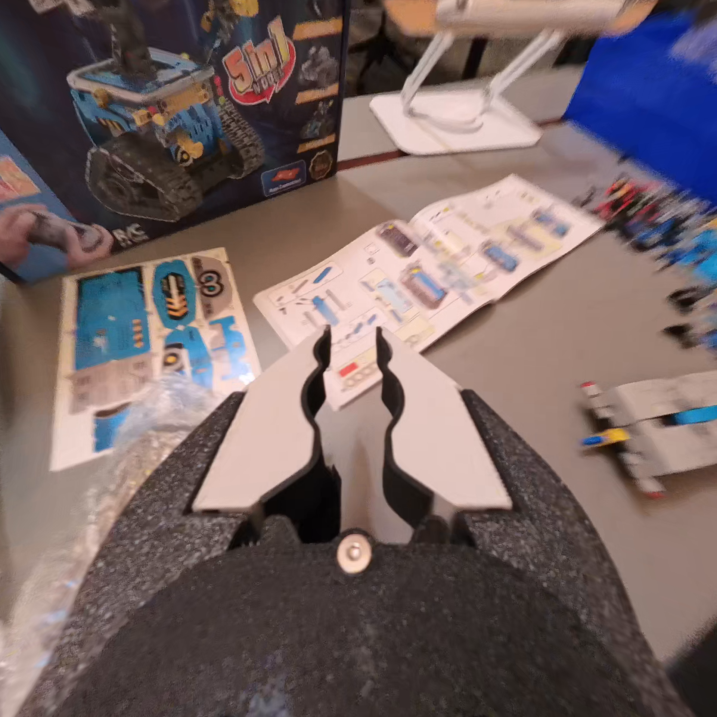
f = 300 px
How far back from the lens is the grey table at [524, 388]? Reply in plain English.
From the lens, the grey table at [524, 388] is about 23.9 cm away.
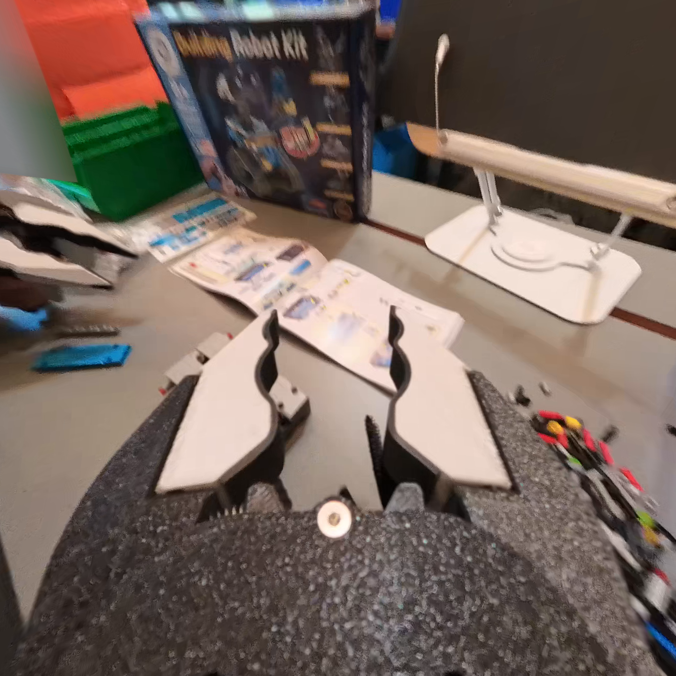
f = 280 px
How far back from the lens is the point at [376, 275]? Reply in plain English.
From the lens, the point at [376, 275] is about 36.6 cm away.
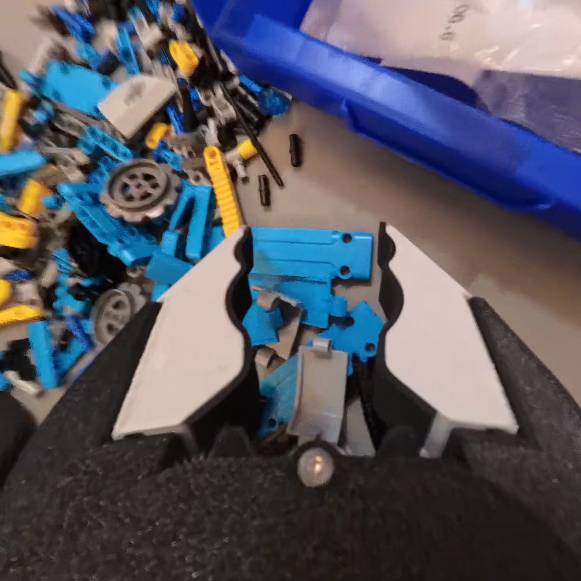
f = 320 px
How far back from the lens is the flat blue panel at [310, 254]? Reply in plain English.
From the lens, the flat blue panel at [310, 254] is about 15.9 cm away.
